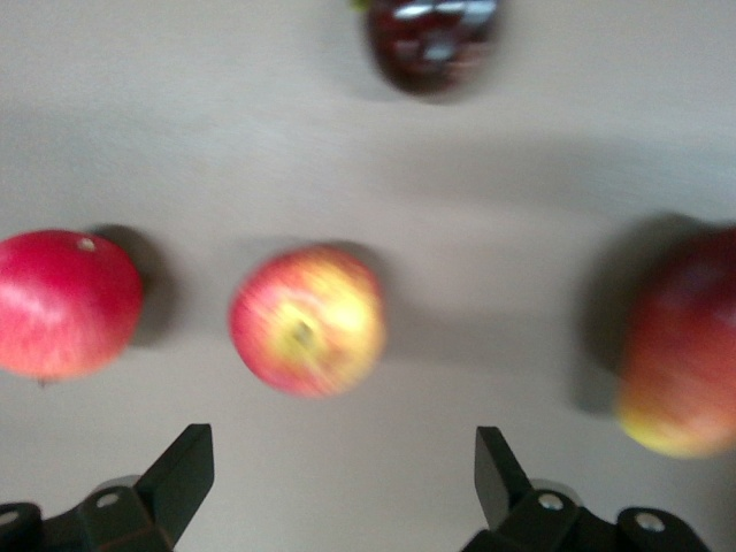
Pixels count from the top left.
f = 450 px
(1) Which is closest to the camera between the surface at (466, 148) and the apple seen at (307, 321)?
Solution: apple seen at (307, 321)
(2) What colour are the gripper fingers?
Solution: The gripper fingers are black.
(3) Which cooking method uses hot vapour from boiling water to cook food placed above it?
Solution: Steaming
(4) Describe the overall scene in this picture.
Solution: Several pieces of rounded, reddish produce are spread out on a pale, plain surface, each casting a soft shadow. Two dark gripper fingers reach in from the bottom edge, and parts of the picture are blurry.
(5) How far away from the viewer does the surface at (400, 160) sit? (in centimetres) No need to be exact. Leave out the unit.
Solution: 24
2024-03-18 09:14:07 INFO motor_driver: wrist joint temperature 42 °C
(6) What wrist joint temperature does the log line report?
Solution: The log line reports a wrist joint temperature of 42 °C.
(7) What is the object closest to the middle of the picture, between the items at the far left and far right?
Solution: It is a red and yellow apple.
